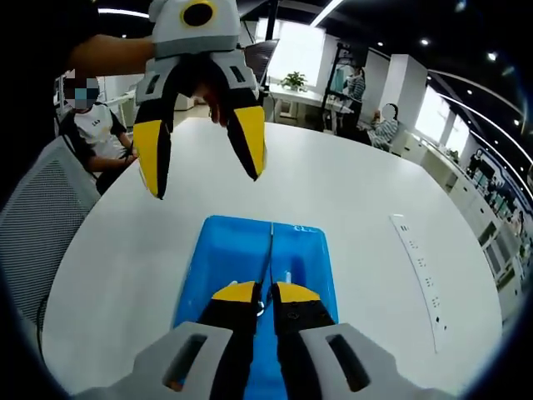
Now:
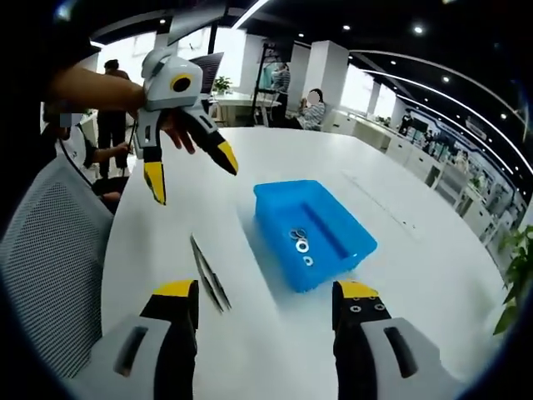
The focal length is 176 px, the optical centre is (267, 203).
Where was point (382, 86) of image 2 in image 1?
[457, 117]
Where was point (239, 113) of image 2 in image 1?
[309, 113]
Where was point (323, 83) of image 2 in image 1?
[400, 100]
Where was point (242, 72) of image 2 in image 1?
[319, 72]
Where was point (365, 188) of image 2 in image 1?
[411, 247]
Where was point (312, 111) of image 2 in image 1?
[384, 127]
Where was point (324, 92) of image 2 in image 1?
[400, 109]
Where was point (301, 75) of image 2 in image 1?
[377, 86]
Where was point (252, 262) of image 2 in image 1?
[168, 314]
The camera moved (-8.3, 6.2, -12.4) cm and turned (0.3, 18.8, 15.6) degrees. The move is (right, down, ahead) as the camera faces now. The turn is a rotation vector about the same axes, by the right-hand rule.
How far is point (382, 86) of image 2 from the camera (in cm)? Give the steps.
In image 1: (457, 117)
Lens distortion: too large to triangulate
Depth by eye ≈ 387.4 cm
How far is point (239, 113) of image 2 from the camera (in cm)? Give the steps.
In image 1: (309, 113)
Lens distortion: too large to triangulate
Depth by eye ≈ 250.4 cm
